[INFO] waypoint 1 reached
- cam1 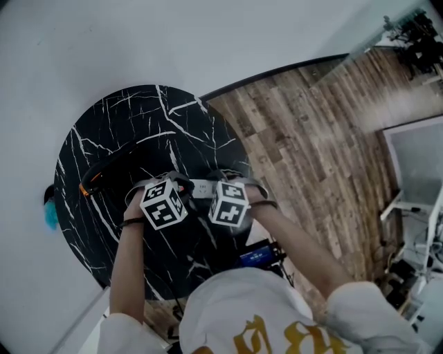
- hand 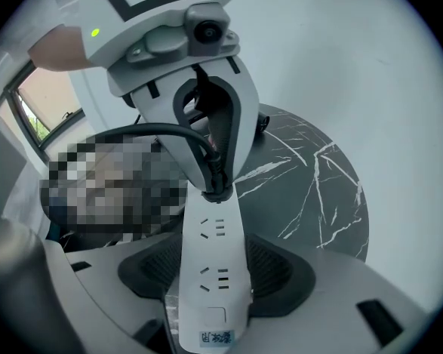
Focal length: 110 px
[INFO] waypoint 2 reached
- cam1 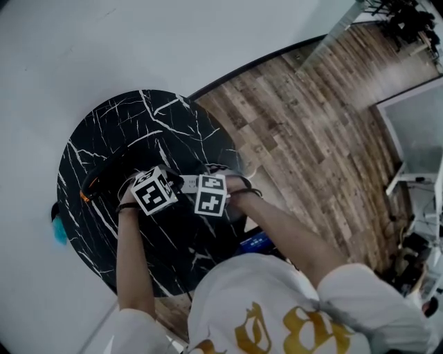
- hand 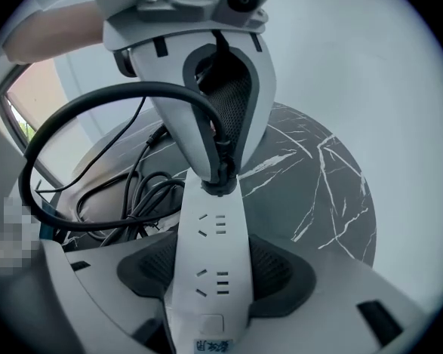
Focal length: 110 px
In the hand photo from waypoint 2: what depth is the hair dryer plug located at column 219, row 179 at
Estimated at 0.088 m.
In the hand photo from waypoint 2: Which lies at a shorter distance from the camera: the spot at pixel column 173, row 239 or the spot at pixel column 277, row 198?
Looks like the spot at pixel column 173, row 239.
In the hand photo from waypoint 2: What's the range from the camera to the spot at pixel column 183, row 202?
Somewhere near 0.101 m.
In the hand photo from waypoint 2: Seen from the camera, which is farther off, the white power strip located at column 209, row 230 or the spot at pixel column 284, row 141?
The spot at pixel column 284, row 141 is farther.
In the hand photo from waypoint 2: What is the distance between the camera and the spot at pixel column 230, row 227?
Around 0.089 m.
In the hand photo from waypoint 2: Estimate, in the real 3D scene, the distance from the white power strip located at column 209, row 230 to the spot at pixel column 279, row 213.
I get 0.080 m.
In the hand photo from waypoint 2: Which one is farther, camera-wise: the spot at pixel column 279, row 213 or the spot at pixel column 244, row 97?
The more distant is the spot at pixel column 279, row 213.
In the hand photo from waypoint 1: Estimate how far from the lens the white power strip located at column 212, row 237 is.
The depth is 0.088 m.
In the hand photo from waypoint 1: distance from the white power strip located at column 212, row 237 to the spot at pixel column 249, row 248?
Best guess: 0.031 m.
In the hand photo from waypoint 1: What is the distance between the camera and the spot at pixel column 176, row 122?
It's about 0.067 m away.
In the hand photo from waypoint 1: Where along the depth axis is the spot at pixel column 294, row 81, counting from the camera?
Estimated at 0.323 m.
